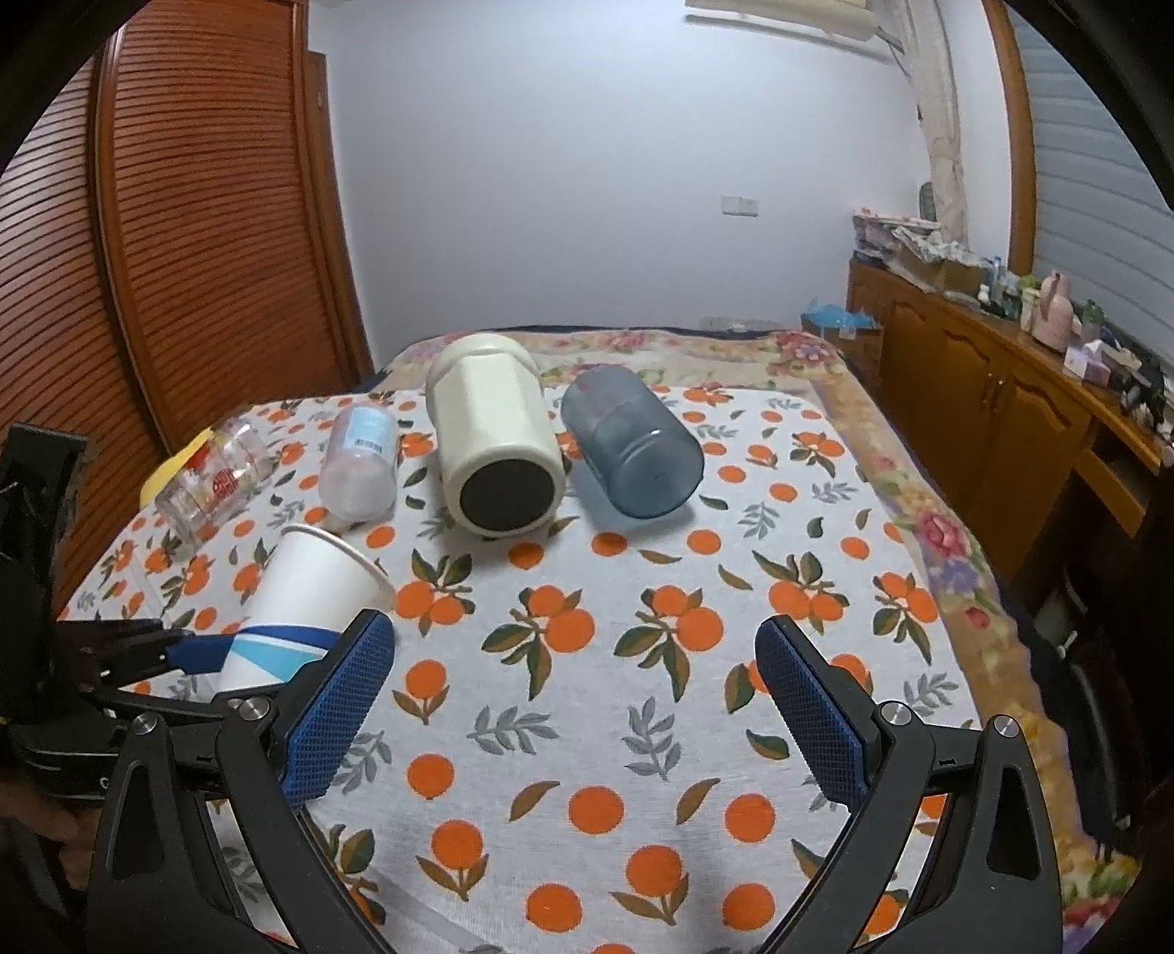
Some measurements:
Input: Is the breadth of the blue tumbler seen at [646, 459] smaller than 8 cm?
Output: yes
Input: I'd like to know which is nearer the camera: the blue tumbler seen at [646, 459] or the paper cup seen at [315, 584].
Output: Comparing the blue tumbler seen at [646, 459] with the paper cup seen at [315, 584], the nearer to the camera is the paper cup.
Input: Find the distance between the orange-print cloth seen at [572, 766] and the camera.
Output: Looking through the camera, the orange-print cloth seen at [572, 766] is about 15.9 cm away.
